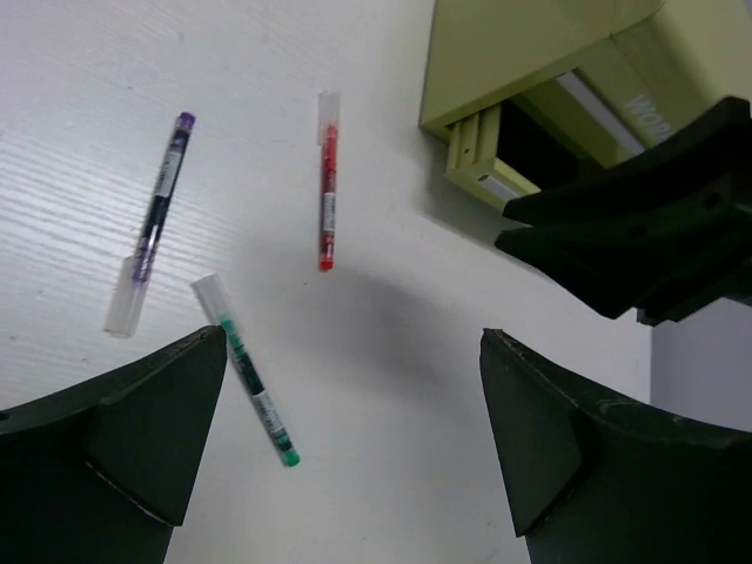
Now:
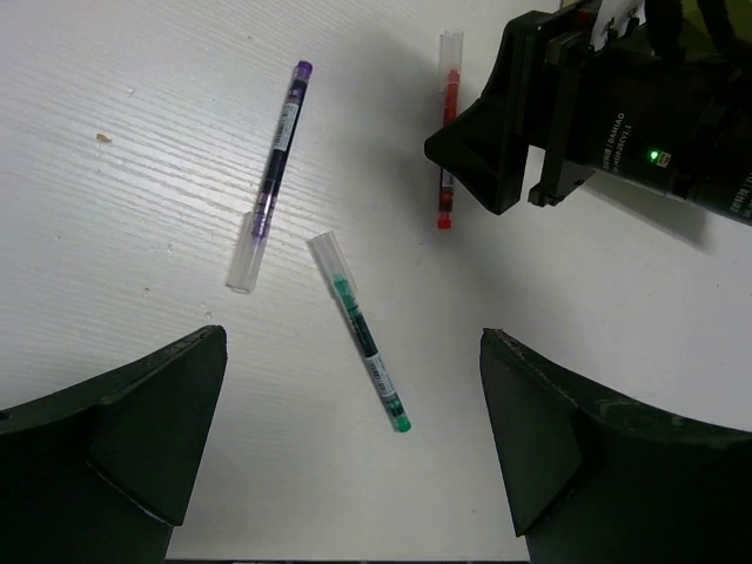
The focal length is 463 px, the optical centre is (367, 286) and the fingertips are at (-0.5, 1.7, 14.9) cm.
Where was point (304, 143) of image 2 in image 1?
[187, 189]
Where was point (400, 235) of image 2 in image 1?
[284, 276]
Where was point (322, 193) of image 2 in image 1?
[205, 237]
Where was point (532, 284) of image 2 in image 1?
[414, 319]
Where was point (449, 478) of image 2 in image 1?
[339, 508]
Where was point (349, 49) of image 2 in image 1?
[231, 103]
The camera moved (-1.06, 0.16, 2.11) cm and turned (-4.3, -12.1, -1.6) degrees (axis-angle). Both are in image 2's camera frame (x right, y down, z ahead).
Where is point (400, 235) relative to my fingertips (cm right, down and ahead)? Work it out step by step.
Match in image 1: (284, 276)
Lens distortion: small
Without the rotation = (284, 276) rotated by (4.3, 12.1, 1.6) degrees = (383, 240)
Disparity in x = 383 - 400 = -17 px
Pixels from centre = 383 - 367 = 16 px
Depth = (focal length × move right - pixels from centre × move ahead) / disparity = (463 × (-1.06) - 16 × 2.11) / (-17) = (-490.78 - 33.76) / (-17) = -524.54 / (-17) = 30.9 cm
Right of the camera = (x - centre x) × depth / focal length = (400 - 367) × 30.9 / 463 = 2.2 cm
Down from the camera = (y - centre y) × depth / focal length = (235 - 286) × 30.9 / 463 = -3.4 cm
Offset = (right, down, depth) - fingertips = (2.2, -3.4, 30.9) - (-0.5, 1.7, 14.9) = (2.7, -5.1, 16.0) cm
Is that point where the fingertips would close? no
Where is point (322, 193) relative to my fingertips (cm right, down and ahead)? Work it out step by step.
Match in image 1: (205, 237)
Lens distortion: small, but the shift is too small to rely on once the turn is undone
Depth ≈ 28.6 cm
Right of the camera = (x - centre x) × depth / focal length = (322 - 367) × 28.6 / 463 = -2.8 cm
Down from the camera = (y - centre y) × depth / focal length = (193 - 286) × 28.6 / 463 = -5.7 cm
Offset = (right, down, depth) - fingertips = (-2.8, -5.7, 28.6) - (-0.5, 1.7, 14.9) = (-2.3, -7.4, 13.7) cm
Is that point where the fingertips would close? no
